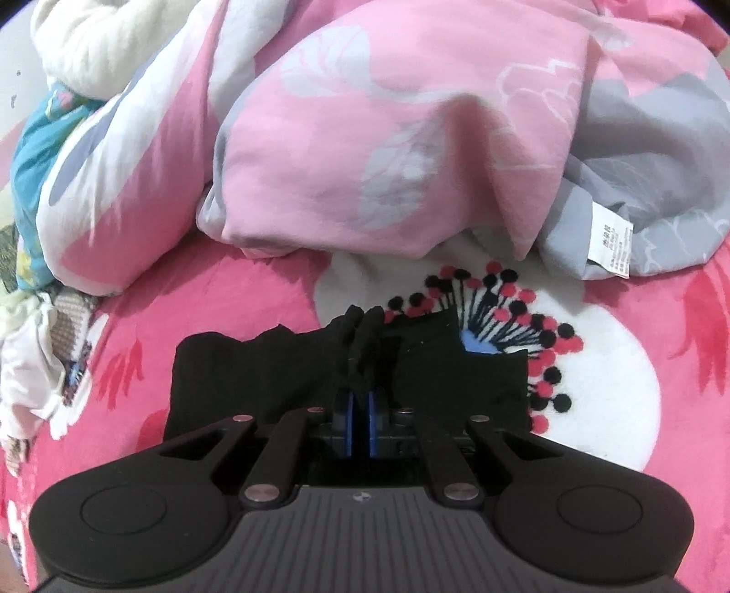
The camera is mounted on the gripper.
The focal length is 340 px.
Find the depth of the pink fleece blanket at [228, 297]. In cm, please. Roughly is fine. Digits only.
31

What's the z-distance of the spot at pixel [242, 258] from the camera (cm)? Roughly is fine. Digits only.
33

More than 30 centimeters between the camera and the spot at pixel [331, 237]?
No

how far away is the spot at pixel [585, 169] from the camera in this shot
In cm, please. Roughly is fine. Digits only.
15

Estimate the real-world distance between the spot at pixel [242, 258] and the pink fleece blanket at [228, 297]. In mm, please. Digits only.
45

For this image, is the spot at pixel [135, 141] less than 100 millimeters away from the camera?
No

